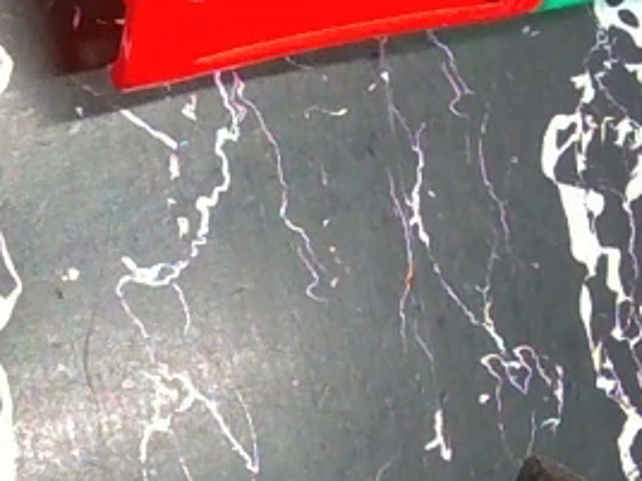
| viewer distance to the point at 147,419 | 26.0 cm |
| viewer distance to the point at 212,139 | 27.0 cm |
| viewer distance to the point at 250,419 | 27.7 cm |
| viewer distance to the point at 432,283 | 30.9 cm |
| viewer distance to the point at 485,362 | 32.0 cm |
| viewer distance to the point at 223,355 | 27.2 cm |
